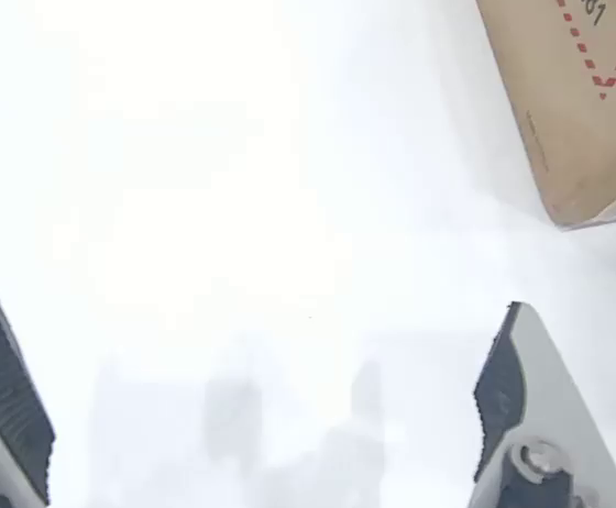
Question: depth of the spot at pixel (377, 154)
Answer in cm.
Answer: Along the camera's viewing axis, the spot at pixel (377, 154) is 27.6 centimeters out.

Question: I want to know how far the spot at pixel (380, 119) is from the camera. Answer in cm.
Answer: Looking through the camera, the spot at pixel (380, 119) is about 28.5 centimeters away.

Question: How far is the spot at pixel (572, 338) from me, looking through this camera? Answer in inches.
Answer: The spot at pixel (572, 338) appears at a camera distance of 9.3 inches.

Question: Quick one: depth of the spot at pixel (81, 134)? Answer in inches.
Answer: In camera coordinates, the spot at pixel (81, 134) has a depth of 11.3 inches.

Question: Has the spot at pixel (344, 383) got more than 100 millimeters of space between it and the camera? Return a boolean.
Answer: true

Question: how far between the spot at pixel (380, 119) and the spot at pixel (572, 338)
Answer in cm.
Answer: Measured point to point, the spot at pixel (380, 119) and the spot at pixel (572, 338) are 13.9 centimeters apart.

